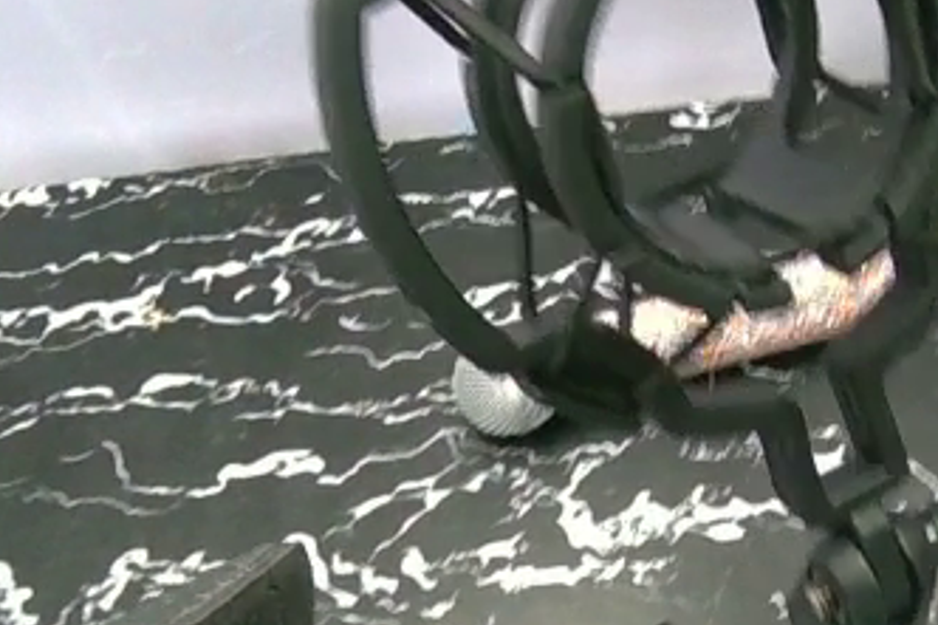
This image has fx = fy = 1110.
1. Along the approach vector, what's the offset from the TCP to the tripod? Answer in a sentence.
The remaining forward travel before the fingers are even with the tripod is 1.0 cm.
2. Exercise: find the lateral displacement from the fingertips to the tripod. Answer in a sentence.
For the fingers to line up with the tripod, the hand should shift 3.7 cm right.
